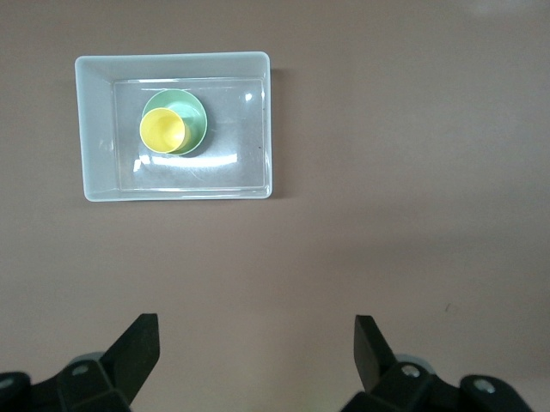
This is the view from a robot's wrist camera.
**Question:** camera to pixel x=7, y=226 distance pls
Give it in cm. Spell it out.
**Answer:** sixty-seven centimetres

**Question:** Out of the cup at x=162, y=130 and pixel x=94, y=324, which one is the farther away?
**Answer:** pixel x=94, y=324

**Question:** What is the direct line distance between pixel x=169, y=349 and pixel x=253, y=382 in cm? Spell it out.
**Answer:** nineteen centimetres

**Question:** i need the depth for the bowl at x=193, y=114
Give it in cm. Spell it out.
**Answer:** sixty-five centimetres

